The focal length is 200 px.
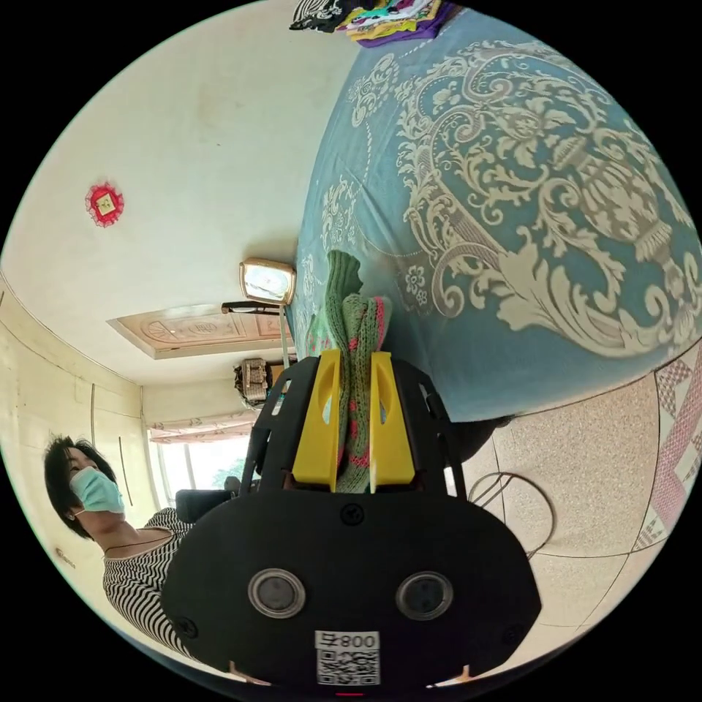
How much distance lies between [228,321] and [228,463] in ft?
7.70

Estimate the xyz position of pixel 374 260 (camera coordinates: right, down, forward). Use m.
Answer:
(0.033, -0.152, 0.304)

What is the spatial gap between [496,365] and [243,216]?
1.05 metres

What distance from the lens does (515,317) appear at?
4.60 inches

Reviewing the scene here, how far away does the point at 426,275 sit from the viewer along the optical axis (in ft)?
0.67

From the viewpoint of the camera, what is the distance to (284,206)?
2.390ft

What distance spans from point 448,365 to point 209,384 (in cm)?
336.5

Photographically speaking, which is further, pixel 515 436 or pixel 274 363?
pixel 274 363

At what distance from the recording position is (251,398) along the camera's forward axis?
7.382ft

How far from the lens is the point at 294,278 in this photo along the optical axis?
1062 millimetres

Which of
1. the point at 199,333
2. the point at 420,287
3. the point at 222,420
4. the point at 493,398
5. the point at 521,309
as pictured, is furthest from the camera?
the point at 222,420

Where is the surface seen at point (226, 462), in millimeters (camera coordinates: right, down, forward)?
(-1973, 1643, 2566)

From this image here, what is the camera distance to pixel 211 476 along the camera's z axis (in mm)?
2425

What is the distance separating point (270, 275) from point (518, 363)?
3.920 ft

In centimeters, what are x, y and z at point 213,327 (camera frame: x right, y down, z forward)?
(-130.0, -26.9, 162.8)

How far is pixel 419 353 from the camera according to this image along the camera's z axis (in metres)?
0.23

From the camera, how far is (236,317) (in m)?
1.59

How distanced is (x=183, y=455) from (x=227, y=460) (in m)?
0.78

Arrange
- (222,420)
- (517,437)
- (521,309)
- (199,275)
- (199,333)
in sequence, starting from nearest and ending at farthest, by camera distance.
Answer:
1. (521,309)
2. (517,437)
3. (199,275)
4. (199,333)
5. (222,420)

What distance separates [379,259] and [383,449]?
28.8 centimetres

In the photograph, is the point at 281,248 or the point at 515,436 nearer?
the point at 515,436

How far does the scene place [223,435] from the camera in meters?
2.45

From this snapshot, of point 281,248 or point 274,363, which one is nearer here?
point 281,248
